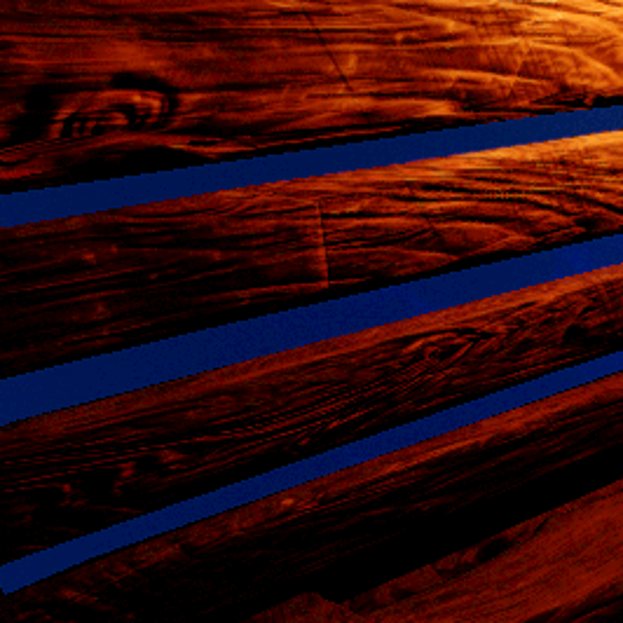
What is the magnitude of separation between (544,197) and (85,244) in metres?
1.24

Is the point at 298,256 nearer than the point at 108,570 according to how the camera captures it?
Yes

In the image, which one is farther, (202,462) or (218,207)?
(202,462)

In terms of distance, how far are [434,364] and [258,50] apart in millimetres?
986

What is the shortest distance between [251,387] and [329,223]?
1.55 feet

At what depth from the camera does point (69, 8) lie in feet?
5.28

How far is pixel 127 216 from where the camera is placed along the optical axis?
1.78 metres

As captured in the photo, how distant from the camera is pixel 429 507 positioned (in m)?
2.45

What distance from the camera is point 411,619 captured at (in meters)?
2.15

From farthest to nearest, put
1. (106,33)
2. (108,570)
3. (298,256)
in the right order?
1. (108,570)
2. (298,256)
3. (106,33)

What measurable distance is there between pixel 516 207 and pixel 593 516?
3.76 ft

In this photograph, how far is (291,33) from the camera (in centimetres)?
177

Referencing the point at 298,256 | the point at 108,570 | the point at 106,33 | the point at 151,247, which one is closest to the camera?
the point at 106,33

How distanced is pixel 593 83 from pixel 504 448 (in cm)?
119

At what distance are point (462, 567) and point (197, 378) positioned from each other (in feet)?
4.10

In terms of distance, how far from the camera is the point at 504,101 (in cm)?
203

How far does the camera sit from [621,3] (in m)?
2.05

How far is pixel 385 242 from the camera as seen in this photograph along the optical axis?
2.04m

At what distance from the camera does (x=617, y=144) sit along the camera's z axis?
2215 millimetres

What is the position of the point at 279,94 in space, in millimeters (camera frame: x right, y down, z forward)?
(-51, -471, 1807)

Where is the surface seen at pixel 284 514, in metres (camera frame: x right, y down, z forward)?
(-0.07, 0.61, 2.23)

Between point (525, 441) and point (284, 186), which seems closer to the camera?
point (284, 186)

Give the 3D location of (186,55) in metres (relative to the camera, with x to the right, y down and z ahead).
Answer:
(-0.23, -0.51, 1.71)
